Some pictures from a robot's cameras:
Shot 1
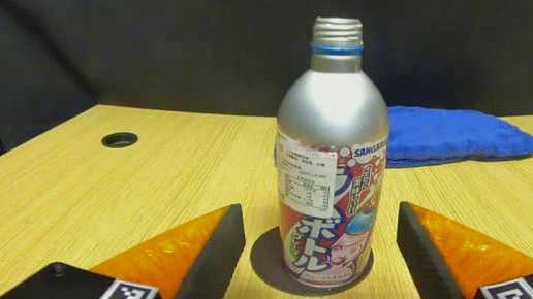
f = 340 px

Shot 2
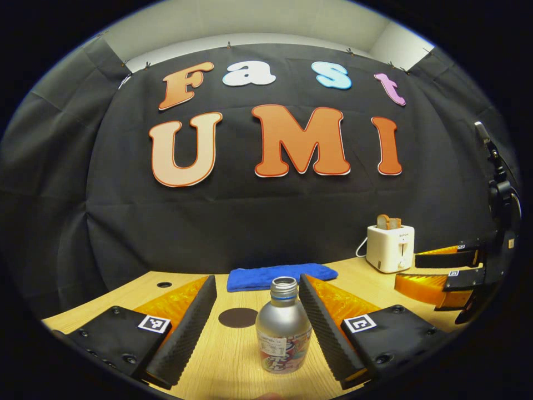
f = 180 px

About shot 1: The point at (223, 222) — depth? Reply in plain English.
Around 14.8 cm.
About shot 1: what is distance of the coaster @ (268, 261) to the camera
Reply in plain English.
Close to 23.3 cm.
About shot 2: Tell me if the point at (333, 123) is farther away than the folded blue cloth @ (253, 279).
Yes
